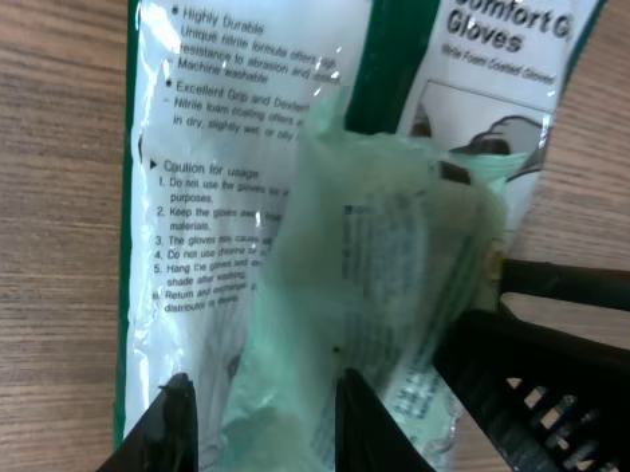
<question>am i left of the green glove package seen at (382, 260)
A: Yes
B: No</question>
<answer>A</answer>
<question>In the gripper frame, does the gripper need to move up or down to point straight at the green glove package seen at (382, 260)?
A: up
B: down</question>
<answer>A</answer>
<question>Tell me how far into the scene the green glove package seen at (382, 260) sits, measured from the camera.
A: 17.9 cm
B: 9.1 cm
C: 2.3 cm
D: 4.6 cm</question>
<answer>B</answer>
